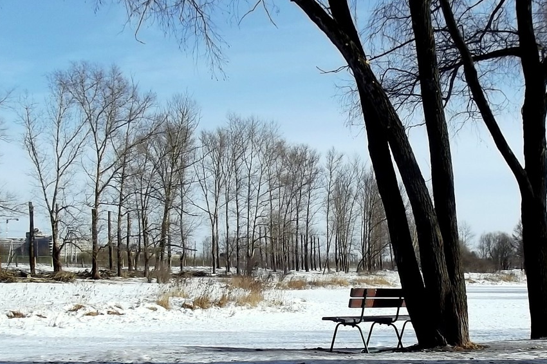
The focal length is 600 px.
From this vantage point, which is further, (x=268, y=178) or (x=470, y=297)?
(x=268, y=178)

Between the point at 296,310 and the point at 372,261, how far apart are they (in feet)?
173

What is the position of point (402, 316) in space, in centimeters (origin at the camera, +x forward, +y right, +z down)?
(901, 191, 199)

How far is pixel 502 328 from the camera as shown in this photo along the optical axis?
1504 centimetres

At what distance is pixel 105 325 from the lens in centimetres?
1487

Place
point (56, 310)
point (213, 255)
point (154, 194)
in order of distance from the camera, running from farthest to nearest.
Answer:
point (213, 255)
point (154, 194)
point (56, 310)

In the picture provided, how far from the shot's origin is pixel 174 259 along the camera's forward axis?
71.0 meters

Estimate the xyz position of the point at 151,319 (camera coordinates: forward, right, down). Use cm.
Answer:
(1609, -327, 369)

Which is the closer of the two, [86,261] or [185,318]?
[185,318]

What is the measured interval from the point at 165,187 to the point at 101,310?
21.7 metres

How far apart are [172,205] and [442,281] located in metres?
31.7

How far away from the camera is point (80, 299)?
17.8 meters

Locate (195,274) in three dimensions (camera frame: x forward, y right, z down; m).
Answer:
(40.80, -5.31, 6.29)

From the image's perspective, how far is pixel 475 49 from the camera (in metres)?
11.4

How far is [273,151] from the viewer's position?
2173 inches

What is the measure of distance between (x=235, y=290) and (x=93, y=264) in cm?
1565

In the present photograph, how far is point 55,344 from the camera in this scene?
11012 mm

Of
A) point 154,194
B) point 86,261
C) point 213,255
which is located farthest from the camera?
point 86,261

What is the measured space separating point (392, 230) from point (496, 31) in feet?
18.2

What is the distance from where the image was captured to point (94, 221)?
34.5 metres

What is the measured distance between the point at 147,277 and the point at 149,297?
1350 cm

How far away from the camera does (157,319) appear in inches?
635
